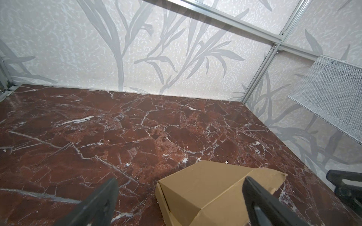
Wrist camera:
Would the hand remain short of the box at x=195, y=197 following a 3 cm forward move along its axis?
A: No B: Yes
B
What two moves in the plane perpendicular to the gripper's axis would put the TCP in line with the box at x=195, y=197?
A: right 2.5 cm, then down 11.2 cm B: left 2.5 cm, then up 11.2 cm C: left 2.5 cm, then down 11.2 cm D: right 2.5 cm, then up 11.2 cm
A
